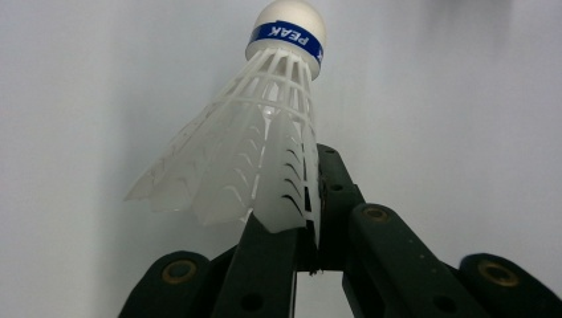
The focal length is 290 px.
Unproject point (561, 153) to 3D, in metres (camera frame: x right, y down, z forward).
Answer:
(0.189, -0.004, 0.193)

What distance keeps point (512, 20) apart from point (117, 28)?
10.21 inches

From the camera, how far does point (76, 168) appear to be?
0.608 ft

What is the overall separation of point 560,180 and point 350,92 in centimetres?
15.4

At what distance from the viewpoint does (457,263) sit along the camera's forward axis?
0.193 m

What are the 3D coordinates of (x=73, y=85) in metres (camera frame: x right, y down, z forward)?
(-0.134, -0.048, 0.184)

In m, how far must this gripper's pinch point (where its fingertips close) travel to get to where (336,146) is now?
0.082

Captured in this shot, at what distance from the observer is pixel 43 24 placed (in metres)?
0.183

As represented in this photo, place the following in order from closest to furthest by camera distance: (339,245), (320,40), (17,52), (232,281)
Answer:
(232,281) → (339,245) → (320,40) → (17,52)

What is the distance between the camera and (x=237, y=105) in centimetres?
8.6

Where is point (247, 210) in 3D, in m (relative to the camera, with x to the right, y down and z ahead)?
(-0.009, 0.014, 0.080)

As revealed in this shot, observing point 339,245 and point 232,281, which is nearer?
point 232,281

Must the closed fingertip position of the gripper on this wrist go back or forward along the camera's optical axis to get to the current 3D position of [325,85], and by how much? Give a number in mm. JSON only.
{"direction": "forward", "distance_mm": 74}

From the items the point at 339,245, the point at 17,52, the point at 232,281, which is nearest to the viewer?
the point at 232,281

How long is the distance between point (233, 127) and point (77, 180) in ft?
0.516

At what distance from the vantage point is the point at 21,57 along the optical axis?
0.599 ft

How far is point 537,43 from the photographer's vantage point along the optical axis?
19.1 cm

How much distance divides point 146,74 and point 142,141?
43 mm

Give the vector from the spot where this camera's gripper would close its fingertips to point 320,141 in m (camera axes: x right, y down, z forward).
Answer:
(0.016, -0.019, 0.075)

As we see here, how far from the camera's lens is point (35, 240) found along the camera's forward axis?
185mm

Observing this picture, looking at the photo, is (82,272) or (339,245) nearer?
(339,245)

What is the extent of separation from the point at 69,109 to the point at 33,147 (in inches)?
1.34

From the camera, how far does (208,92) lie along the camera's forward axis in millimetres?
186

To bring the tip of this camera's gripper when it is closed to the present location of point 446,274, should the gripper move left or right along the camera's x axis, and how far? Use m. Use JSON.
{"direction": "right", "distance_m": 0.022}

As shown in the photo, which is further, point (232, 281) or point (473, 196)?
point (473, 196)

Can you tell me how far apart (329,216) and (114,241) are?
16.7 centimetres

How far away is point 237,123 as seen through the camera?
0.085 meters
